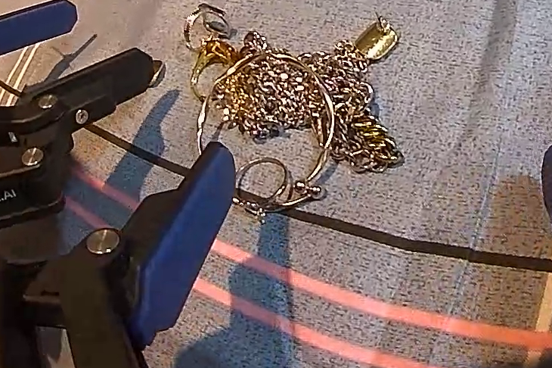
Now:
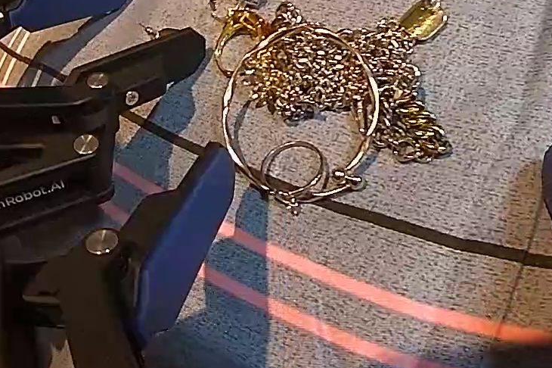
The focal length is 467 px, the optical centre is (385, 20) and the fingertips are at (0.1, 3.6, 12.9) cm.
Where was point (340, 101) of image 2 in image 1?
[301, 119]
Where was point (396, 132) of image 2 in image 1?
[352, 145]
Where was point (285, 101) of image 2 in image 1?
[252, 122]
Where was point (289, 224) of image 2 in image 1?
[258, 232]
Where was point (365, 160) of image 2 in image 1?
[325, 171]
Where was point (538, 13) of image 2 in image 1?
[485, 27]
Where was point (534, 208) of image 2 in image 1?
[481, 207]
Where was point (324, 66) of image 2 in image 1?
[287, 88]
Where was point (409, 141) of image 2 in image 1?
[364, 152]
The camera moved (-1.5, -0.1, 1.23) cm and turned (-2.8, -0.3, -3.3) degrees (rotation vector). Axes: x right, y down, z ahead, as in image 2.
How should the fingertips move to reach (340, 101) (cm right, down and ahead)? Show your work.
Same point in image 1: (301, 119)
Lens distortion: small
Corrected for the turn = (301, 119) rotated by (2.8, 0.3, 3.3) degrees = (299, 90)
Disparity in x = 299 - 340 = -41 px
Pixels from centre = 299 - 385 = -86 px
Depth = (focal length * move right - pixels from centre * move ahead) / disparity = (467 * (-1.5) - (-86) * 1.23) / (-41) = (-700.5 - (-105.78)) / (-41) = -594.72 / (-41) = 14.5 cm
Right of the camera = (x - centre x) * depth / focal length = (340 - 385) * 14.5 / 467 = -1.4 cm
Down from the camera = (y - centre y) * depth / focal length = (101 - 20) * 14.5 / 467 = 2.5 cm
Offset = (right, down, depth) - fingertips = (-1.4, 2.5, 14.5) - (0.1, 3.6, 12.9) = (-1.5, -1.1, 1.6) cm
Is that point where the fingertips would close? no
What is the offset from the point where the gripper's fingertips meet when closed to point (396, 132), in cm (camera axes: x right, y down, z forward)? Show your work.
Same point in image 1: (352, 145)
Lens distortion: small
Corrected for the turn = (352, 145) rotated by (2.8, 0.3, 3.3) degrees = (348, 119)
Disparity in x = 348 - 396 = -48 px
Pixels from centre = 348 - 385 = -37 px
Depth = (focal length * move right - pixels from centre * move ahead) / disparity = (467 * (-1.5) - (-37) * 1.23) / (-48) = (-700.5 - (-45.51)) / (-48) = -654.99 / (-48) = 13.6 cm
Right of the camera = (x - centre x) * depth / focal length = (396 - 385) * 13.6 / 467 = 0.3 cm
Down from the camera = (y - centre y) * depth / focal length = (132 - 20) * 13.6 / 467 = 3.3 cm
Offset = (right, down, depth) - fingertips = (0.3, 3.3, 13.6) - (0.1, 3.6, 12.9) = (0.2, -0.3, 0.7) cm
Is that point where the fingertips would close? maybe
